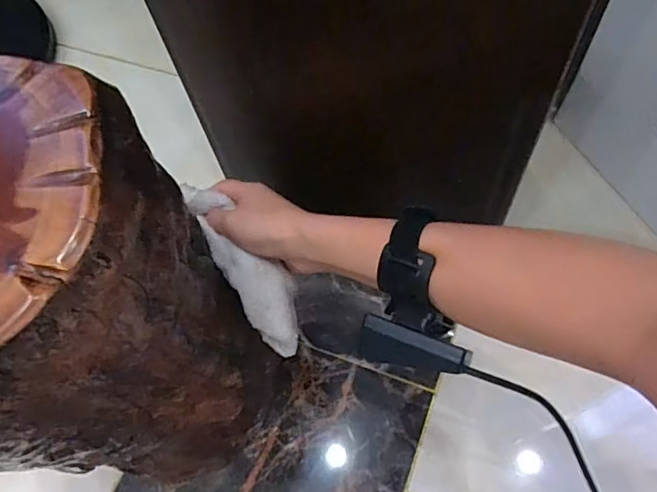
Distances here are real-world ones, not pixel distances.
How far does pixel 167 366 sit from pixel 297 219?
0.130 meters

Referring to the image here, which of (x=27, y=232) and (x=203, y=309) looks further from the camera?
(x=203, y=309)

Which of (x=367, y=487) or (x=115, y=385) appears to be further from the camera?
(x=367, y=487)

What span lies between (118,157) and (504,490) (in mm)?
479

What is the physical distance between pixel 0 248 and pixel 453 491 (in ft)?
1.539

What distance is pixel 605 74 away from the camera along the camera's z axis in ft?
1.925

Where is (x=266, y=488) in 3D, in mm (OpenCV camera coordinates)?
(-62, 247, 527)

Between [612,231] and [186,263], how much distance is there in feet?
1.726

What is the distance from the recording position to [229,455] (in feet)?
1.788

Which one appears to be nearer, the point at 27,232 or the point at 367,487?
the point at 27,232

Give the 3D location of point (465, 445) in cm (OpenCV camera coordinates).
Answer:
(14.2, 20.7, 53.0)

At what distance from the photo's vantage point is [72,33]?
0.881 meters

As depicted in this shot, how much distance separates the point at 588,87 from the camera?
61.5 cm

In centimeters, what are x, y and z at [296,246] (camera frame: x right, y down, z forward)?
(-2.3, 0.0, 37.1)

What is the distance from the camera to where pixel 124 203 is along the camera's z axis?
0.248m

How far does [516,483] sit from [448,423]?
0.281 ft

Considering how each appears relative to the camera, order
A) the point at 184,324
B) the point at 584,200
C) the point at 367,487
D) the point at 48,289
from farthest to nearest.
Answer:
the point at 584,200 > the point at 367,487 > the point at 184,324 > the point at 48,289

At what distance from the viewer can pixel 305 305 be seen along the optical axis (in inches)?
24.26

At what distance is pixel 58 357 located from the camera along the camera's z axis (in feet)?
0.769

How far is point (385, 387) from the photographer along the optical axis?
22.22 inches

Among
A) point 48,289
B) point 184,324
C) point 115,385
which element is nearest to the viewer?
point 48,289

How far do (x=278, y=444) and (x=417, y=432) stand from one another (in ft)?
0.477

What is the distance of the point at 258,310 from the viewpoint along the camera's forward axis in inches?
15.36
